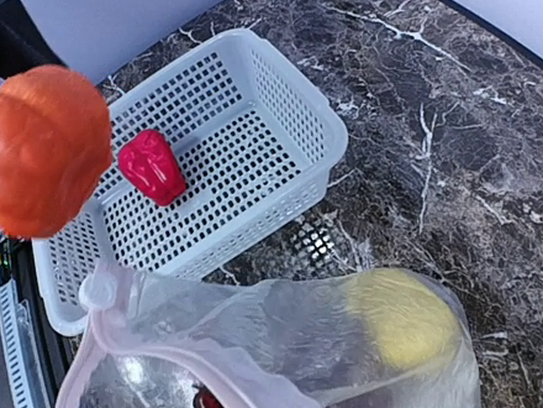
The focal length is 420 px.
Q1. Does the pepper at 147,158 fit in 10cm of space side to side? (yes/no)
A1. Yes

